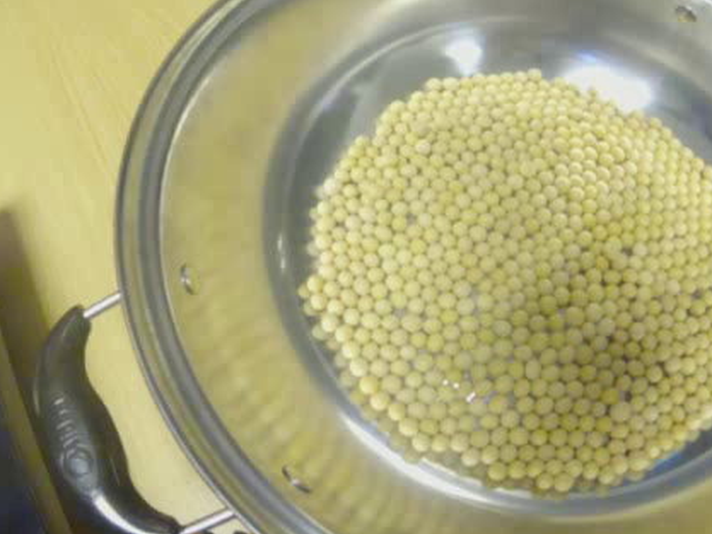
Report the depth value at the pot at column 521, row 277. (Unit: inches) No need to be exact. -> 8
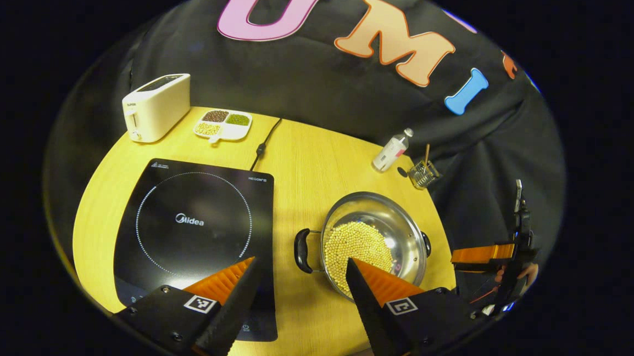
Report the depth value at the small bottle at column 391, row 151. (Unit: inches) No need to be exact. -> 19
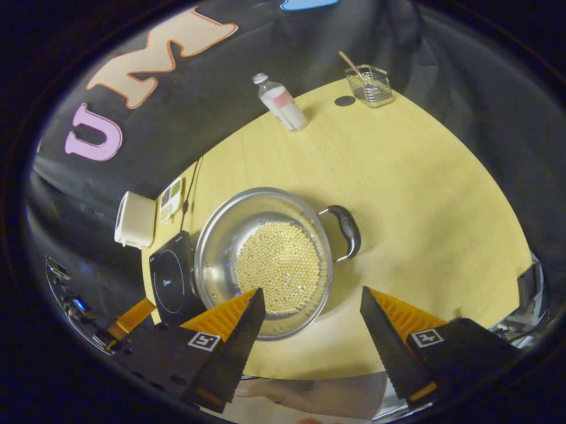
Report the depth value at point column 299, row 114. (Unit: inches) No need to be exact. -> 15
